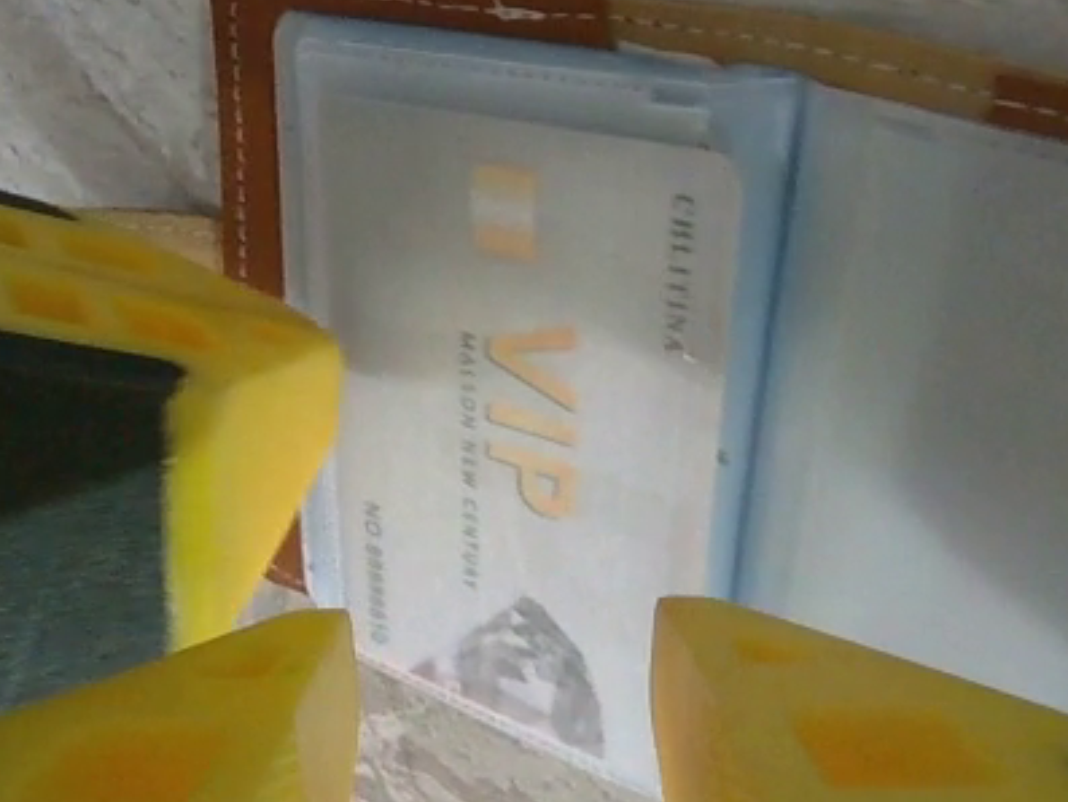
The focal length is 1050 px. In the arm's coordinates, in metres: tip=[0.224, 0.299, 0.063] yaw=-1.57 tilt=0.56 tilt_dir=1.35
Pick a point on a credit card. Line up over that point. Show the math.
Credit card: at (544, 388)
Where the gripper would land: (651, 482)
Gap right in the picture ≈ -0.014 m
Gap up in the picture ≈ 0.009 m
Picture right, in the arm's axes = (cos(yaw), sin(yaw)) = (cos(-1.57), sin(-1.57)) = (0.001, -1.000)
Picture up, in the arm's axes = (-sin(yaw), cos(yaw)) = (1.000, 0.001)
Move = gap right * picture right + gap up * picture up = -0.014 * (0.001, -1.000) + 0.009 * (1.000, 0.001) = (0.009, 0.014) m
New position = tip + move = (0.224, 0.299) + (0.009, 0.014) = (0.233, 0.313) m
Length of the move = sqrt(0.009^2 + 0.014^2) = 0.017 m
Lined up before the move (within 0.02 m)? 0.017 < 0.02, so yes
